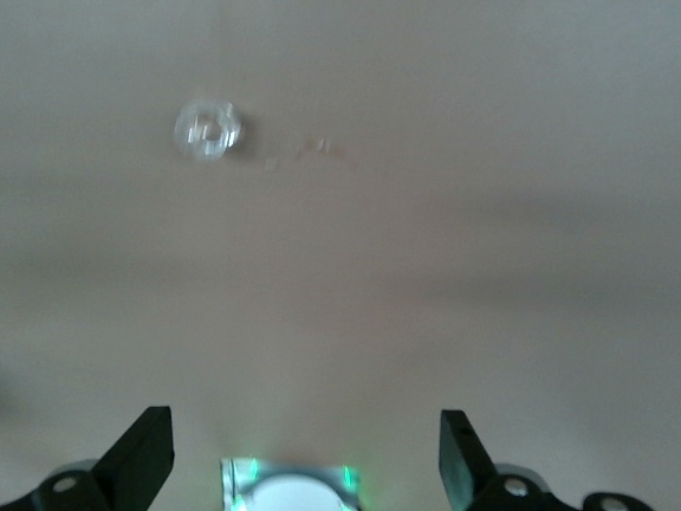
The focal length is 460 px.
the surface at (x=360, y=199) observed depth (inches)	19.7
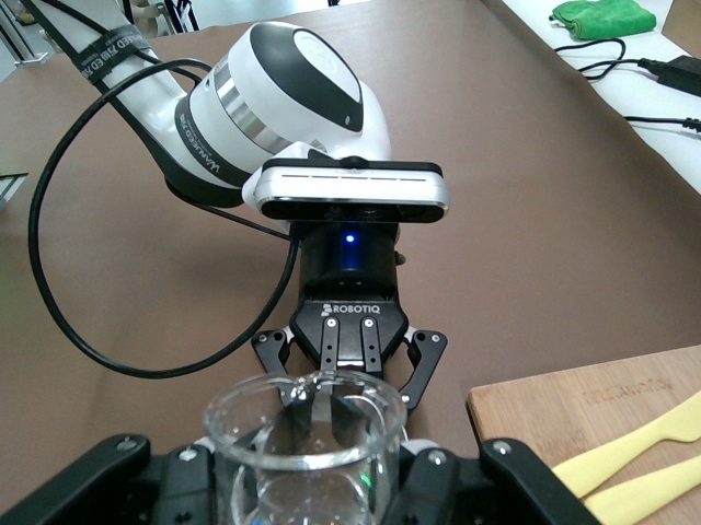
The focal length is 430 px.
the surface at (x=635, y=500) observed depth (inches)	10.7
